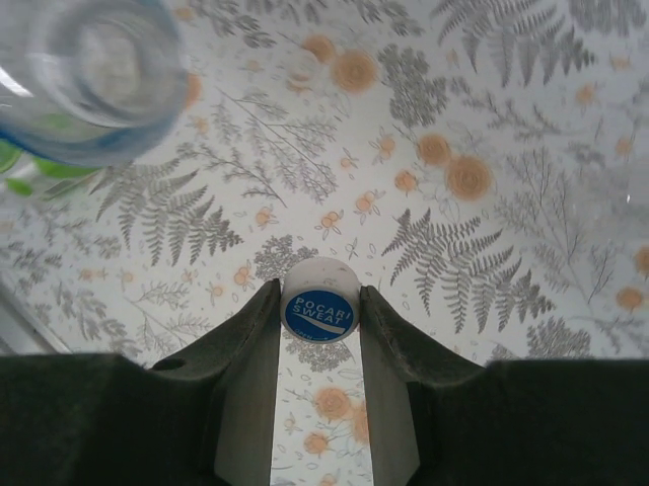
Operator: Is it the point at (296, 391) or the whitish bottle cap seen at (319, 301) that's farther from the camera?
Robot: The point at (296, 391).
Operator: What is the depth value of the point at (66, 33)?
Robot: About 10 cm.
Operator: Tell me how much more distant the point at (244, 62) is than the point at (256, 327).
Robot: About 29 cm.
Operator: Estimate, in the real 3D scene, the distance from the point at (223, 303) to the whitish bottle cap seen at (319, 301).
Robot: About 25 cm.
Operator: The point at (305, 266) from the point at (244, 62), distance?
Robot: About 31 cm.
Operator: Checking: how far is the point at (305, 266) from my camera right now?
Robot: About 15 cm.
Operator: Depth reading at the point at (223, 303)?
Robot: About 37 cm.
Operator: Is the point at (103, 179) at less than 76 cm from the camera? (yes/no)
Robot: Yes.
